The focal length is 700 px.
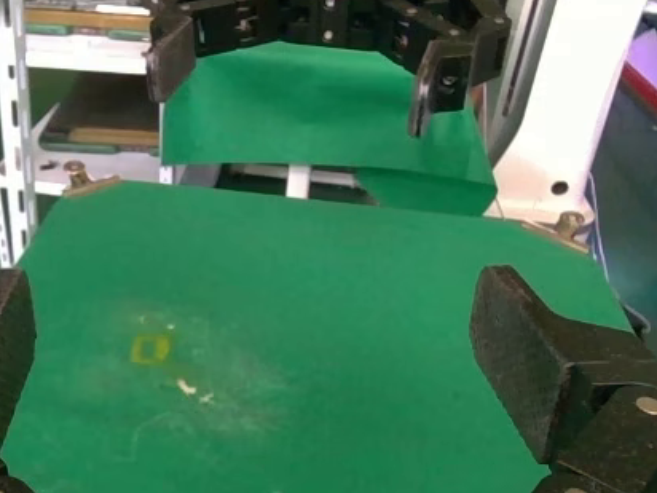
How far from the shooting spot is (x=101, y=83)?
82.06 inches

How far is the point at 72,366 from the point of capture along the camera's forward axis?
56.8 cm

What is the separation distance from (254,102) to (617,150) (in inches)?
93.89

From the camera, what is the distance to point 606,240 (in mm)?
2611

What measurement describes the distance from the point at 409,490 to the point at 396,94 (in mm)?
1061

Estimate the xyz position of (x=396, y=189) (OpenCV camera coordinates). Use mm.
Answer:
(139, -125, 1563)

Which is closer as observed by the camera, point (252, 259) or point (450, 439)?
point (450, 439)

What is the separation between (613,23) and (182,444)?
1.70 m

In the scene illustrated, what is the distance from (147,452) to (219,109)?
3.391ft

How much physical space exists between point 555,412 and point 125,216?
72.5cm

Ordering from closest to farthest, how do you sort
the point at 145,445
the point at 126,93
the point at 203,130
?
the point at 145,445, the point at 203,130, the point at 126,93

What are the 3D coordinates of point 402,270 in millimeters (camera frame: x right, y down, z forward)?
(76, 26, 785)

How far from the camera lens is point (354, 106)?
4.857 feet

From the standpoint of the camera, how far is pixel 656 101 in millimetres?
3679

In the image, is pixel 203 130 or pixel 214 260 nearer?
pixel 214 260

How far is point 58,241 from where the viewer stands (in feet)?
2.37

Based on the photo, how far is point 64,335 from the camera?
0.60m

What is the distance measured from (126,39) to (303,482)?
4.798 feet

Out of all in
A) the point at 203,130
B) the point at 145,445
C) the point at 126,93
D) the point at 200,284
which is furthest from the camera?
the point at 126,93

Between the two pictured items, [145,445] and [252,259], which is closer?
[145,445]

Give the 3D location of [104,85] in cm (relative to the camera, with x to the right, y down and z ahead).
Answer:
(-69.6, -50.3, 207.2)

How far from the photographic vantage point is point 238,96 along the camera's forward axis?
1.43 m

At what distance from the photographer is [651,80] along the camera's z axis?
3.74 metres
